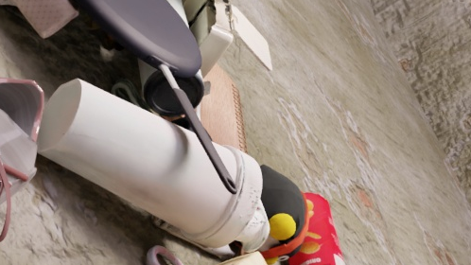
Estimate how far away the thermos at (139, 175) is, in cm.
77.3
